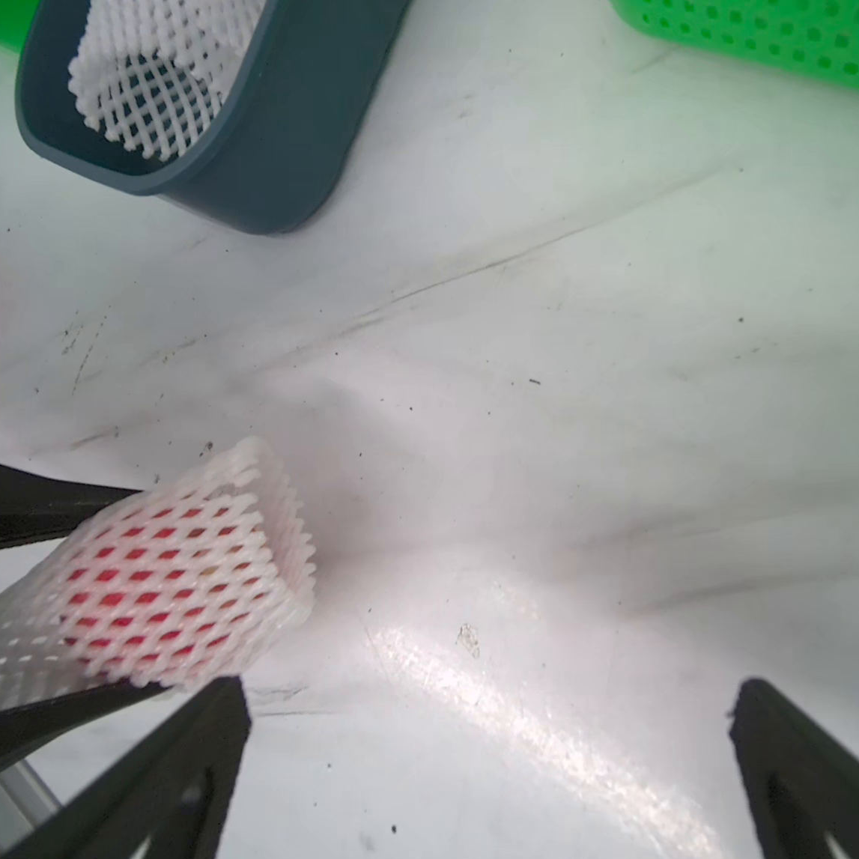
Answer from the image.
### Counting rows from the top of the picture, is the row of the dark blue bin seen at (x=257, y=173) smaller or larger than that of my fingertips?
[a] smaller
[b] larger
a

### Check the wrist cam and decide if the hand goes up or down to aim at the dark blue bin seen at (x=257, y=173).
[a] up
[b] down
a

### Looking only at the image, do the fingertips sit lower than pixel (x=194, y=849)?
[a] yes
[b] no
b

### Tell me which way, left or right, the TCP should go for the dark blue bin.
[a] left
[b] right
a

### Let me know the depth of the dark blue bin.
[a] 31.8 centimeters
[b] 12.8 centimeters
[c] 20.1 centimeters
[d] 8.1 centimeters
c

